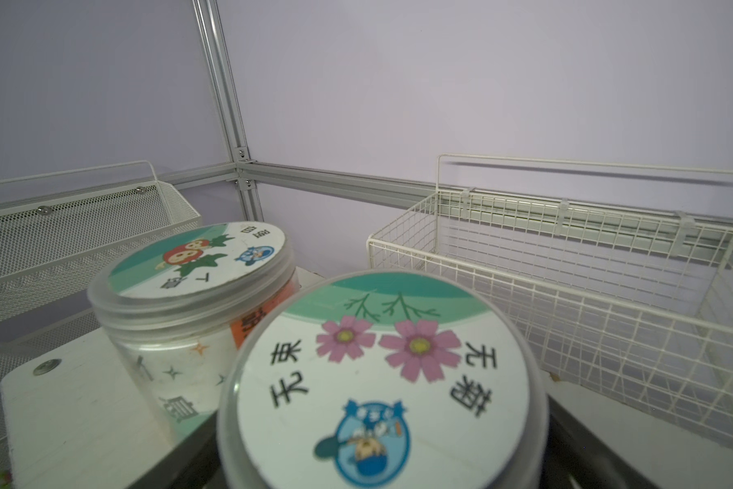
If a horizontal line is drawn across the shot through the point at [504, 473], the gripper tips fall above it.
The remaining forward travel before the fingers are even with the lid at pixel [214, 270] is 4.0 cm.
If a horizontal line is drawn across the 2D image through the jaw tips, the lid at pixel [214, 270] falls above it.
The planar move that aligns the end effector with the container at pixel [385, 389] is 0.0 cm left and 2.7 cm up.
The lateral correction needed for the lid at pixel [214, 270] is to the left.
